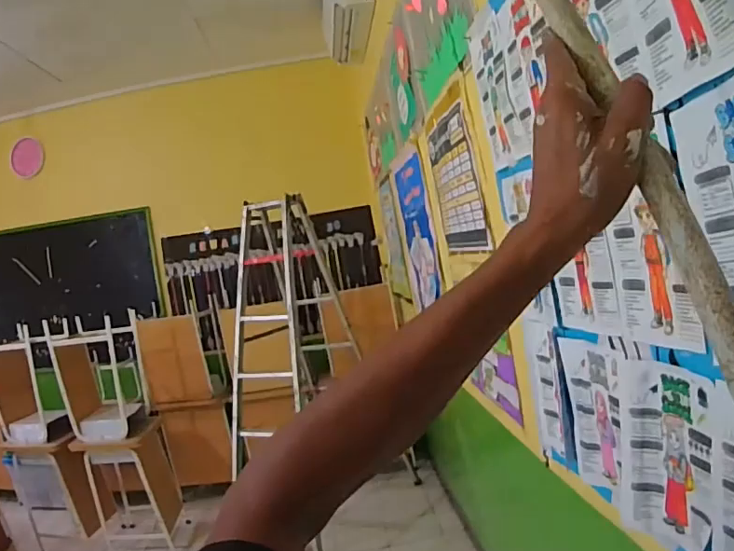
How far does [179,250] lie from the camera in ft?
16.532

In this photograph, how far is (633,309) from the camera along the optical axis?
77.3 cm

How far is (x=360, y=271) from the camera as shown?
16.827 ft

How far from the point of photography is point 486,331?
13.26 inches

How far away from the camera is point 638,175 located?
308 mm

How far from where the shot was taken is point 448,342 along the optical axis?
33.0 centimetres

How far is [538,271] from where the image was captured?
0.326 m

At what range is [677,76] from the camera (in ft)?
1.711

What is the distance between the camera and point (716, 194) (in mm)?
517
